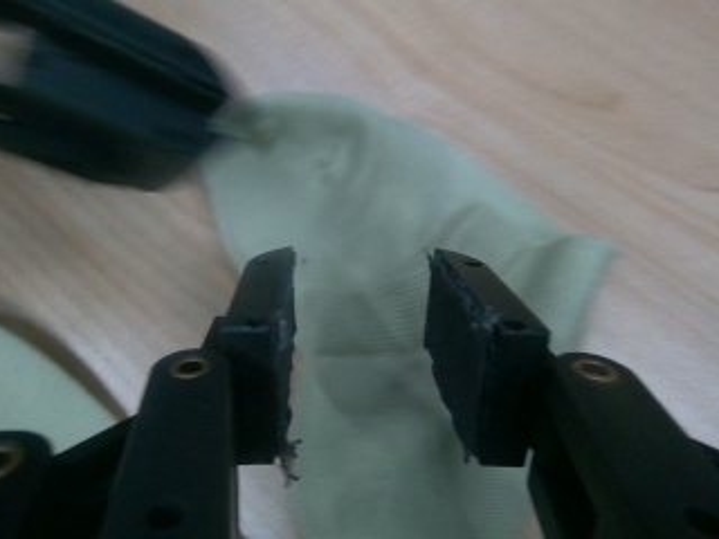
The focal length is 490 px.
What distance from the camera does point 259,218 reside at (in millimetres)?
141

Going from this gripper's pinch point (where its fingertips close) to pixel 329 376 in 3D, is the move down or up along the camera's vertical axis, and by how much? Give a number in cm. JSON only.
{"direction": "down", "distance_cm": 2.0}

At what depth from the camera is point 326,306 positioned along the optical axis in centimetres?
13.4

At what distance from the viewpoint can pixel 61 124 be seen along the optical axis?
0.236ft

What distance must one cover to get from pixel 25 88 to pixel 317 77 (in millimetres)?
105

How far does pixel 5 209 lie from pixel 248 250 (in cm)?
7.7

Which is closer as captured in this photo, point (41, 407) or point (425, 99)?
point (41, 407)

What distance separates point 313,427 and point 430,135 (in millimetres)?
92

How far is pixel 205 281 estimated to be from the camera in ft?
0.45

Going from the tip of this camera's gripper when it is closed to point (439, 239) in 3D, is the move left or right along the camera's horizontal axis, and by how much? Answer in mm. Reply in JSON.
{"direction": "right", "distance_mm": 22}

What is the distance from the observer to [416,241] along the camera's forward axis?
0.13 meters

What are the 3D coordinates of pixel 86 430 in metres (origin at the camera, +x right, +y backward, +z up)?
(-0.069, -0.116, -0.041)

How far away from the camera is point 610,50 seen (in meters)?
0.17

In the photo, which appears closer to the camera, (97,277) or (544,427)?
(544,427)

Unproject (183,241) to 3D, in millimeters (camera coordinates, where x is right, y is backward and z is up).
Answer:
(-52, -139, 8)

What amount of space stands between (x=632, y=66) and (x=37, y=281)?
7.72 inches

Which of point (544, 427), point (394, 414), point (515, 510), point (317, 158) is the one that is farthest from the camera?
point (317, 158)

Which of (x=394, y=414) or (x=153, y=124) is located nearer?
(x=153, y=124)

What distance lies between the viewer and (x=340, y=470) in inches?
4.83

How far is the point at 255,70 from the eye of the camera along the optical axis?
15.8 centimetres

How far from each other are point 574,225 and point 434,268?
6.6 cm

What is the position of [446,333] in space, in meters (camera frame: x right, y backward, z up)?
(0.016, -0.095, -0.012)

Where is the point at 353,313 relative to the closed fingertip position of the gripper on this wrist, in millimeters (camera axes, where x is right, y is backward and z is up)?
(0, -21, -3)

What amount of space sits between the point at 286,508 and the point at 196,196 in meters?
0.09

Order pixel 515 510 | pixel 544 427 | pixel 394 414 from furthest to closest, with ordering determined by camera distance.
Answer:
pixel 394 414, pixel 515 510, pixel 544 427

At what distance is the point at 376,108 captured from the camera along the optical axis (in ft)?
0.51

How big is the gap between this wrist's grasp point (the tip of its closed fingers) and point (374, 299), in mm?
22
